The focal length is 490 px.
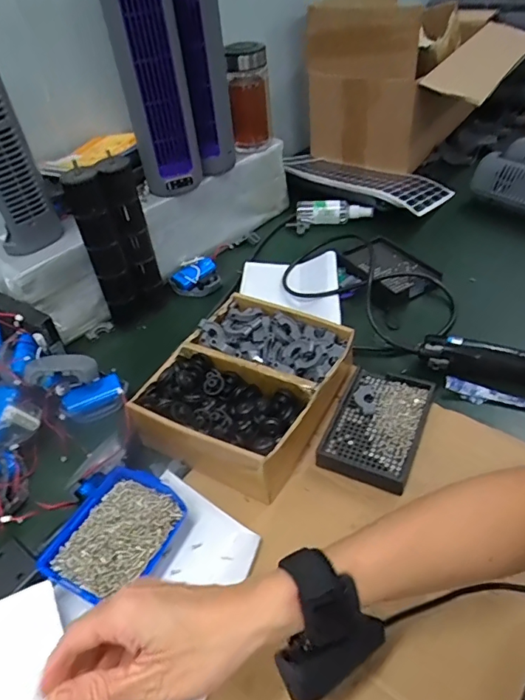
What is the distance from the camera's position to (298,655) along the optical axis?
315 mm

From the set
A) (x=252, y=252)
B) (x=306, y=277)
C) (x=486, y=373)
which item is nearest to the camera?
(x=486, y=373)

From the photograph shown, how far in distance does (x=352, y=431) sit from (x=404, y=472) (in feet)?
0.226

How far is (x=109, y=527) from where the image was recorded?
1.440 ft

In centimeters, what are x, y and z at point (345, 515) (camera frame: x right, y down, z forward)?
(7.9, 15.6, 46.5)

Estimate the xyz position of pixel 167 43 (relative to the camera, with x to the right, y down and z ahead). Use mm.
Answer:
(-118, -383, 610)

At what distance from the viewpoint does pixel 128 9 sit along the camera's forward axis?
57.2 centimetres

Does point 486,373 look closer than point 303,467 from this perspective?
No

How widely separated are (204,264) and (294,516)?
440 mm

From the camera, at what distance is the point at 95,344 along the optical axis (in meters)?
0.693

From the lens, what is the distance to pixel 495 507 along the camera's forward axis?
0.309 m

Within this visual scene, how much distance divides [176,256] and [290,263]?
0.182 metres

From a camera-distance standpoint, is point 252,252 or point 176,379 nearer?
point 176,379

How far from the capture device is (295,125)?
1.083 meters

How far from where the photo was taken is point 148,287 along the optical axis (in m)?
0.696

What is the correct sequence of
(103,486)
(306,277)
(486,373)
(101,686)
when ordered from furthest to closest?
(306,277) → (486,373) → (103,486) → (101,686)

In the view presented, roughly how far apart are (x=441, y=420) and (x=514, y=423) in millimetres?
80

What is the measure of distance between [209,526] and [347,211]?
2.044 ft

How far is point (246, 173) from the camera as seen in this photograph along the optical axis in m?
0.813

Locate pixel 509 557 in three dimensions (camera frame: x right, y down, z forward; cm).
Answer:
(15.5, 13.0, 31.0)

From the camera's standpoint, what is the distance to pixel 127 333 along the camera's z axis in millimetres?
706

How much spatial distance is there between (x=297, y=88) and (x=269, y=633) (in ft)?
3.394

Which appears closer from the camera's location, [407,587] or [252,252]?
[407,587]
